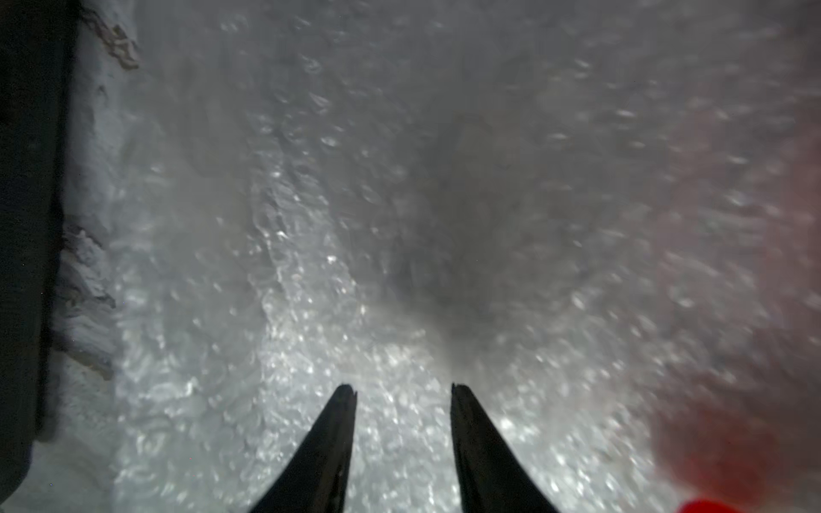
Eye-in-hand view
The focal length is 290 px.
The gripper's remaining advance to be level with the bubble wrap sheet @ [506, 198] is 27 millimeters.
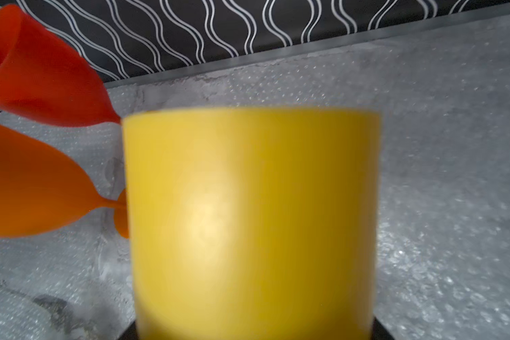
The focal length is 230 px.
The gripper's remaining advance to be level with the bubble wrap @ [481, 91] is 155 millimeters.
